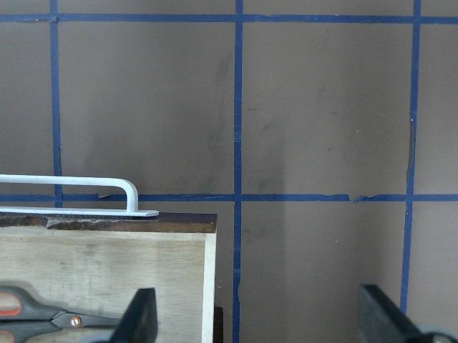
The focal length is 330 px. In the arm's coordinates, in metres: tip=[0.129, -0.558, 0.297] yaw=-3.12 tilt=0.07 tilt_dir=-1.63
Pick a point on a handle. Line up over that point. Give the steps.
Handle: at (18, 305)
Where the gripper would land: (238, 207)
Gap right in the image ≈ -0.229 m
Gap up in the image ≈ -0.079 m
Image right, in the arm's axes = (cos(yaw), sin(yaw)) = (cos(-3.12), sin(-3.12)) = (-1.000, -0.022)
Image up, in the arm's axes = (-sin(yaw), cos(yaw)) = (0.022, -1.000)
Move = gap right × image right + gap up × image up = -0.229 × (-1.000, -0.022) + (-0.079) × (0.022, -1.000) = (0.227, 0.084) m
Goal = tip + move = (0.129, -0.558) + (0.227, 0.084) = (0.356, -0.474) m
Distance to move = √(0.227² + 0.084²) = 0.242 m
Already lined up (within 0.02 m)? 0.242 ≥ 0.02, so no
